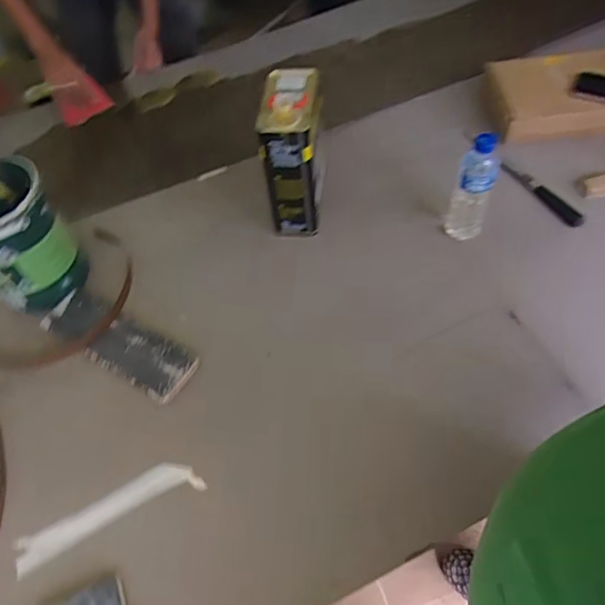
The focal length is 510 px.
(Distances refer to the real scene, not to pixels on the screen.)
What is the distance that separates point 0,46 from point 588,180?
249.8cm

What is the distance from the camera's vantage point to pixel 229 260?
1011 mm

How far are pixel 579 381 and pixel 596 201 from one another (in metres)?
0.355

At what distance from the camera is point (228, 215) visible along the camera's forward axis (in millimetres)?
1051

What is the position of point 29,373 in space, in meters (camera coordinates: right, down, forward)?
(-0.456, 0.118, 0.845)

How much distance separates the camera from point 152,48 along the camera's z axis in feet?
4.252

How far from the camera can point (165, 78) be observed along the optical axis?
49.23 inches

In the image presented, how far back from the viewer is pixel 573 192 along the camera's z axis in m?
0.994

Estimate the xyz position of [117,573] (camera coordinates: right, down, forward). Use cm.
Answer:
(-25.0, 36.6, 67.5)

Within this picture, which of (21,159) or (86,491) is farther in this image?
(21,159)

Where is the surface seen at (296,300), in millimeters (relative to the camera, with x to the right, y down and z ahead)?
(-12, -2, 1027)

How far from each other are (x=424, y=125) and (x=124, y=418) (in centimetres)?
87.9

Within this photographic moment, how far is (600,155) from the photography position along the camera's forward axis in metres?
1.035

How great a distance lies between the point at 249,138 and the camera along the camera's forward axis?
3.822 feet

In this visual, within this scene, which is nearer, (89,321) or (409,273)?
(89,321)

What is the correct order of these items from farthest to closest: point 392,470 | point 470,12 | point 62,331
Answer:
1. point 470,12
2. point 62,331
3. point 392,470

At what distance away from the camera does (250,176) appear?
3.528ft

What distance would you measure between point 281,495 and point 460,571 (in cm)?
65.6

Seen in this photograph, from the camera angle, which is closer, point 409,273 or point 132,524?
point 132,524

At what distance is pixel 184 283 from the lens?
0.951 meters

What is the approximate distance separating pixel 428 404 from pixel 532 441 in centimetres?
22.5

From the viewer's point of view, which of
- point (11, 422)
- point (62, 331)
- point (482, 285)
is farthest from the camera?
point (482, 285)

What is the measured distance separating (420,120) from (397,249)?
1.108 ft
